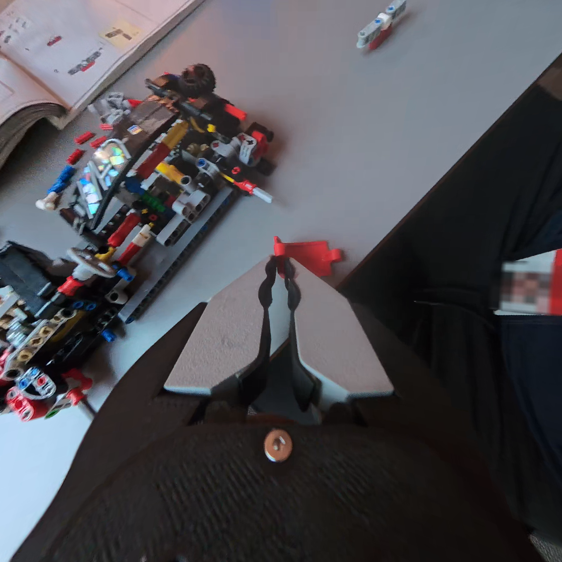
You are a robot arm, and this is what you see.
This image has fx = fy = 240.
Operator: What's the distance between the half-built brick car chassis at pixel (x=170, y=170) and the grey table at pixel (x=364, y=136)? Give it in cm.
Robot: Close to 14.4 cm.
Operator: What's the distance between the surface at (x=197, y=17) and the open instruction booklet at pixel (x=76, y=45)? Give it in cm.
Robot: Close to 12.4 cm.
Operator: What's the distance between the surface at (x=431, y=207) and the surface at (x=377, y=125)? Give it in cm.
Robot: Close to 16.1 cm.
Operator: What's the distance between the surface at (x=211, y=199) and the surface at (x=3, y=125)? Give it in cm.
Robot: Close to 18.7 cm.
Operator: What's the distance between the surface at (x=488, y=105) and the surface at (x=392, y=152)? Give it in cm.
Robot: Close to 7.9 cm.
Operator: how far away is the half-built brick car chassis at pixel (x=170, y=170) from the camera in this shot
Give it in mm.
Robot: I'd say 157 mm.
